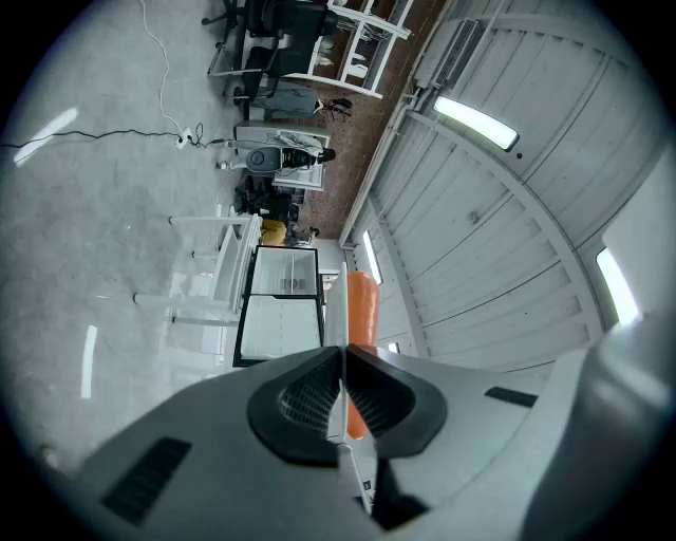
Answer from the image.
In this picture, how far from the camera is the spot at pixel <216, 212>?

Roughly 181 centimeters.

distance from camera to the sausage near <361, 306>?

Roughly 14 centimeters.

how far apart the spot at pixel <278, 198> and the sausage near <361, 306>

Roughly 306 centimeters.

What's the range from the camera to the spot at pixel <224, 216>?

Roughly 211 centimeters.

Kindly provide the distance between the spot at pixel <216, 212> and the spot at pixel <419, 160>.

Roughly 324 centimeters.

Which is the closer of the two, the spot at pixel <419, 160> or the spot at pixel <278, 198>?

The spot at pixel <419, 160>.

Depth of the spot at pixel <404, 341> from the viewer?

Roughly 252 centimeters.

